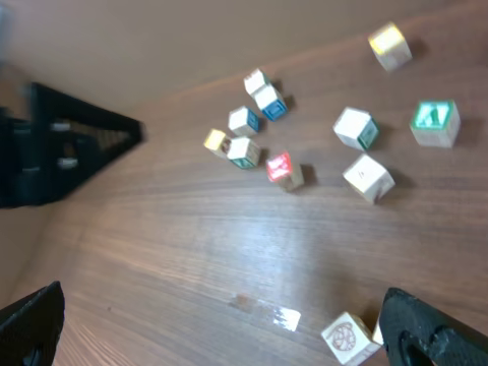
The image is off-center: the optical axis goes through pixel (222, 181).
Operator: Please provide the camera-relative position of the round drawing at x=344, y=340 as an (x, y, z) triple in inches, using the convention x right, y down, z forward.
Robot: 3.9, 5.0, 10.5
